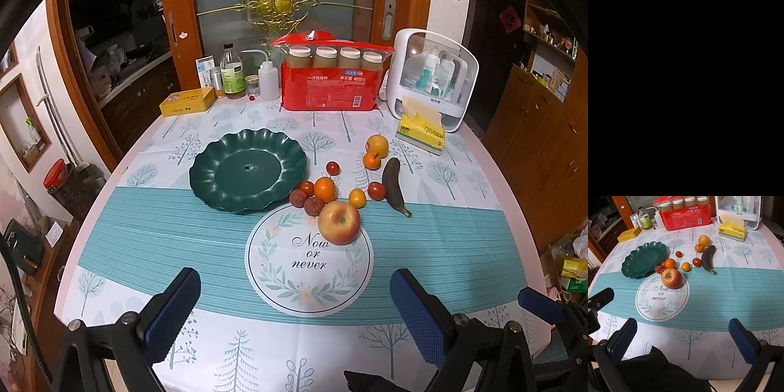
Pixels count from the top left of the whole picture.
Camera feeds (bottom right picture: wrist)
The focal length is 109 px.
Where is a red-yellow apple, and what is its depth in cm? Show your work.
Pixel: (672, 278)
Opposite edges: (670, 268), (672, 289)
Apparent size = sqrt((672 - 670)^2 + (289 - 268)^2) = 21 px
Actual size: about 6.9 cm
Depth = focal length * actual size / apparent size = 109 * 6.9 / 21 = 35.8 cm
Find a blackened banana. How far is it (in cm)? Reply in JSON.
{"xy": [708, 259], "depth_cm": 38.4}
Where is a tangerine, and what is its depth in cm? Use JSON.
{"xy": [670, 263], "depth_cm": 39.5}
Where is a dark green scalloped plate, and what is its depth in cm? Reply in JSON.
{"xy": [629, 270], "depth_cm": 47.5}
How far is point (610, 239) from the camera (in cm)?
130.7
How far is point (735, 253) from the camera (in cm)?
40.9
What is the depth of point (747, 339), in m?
0.07
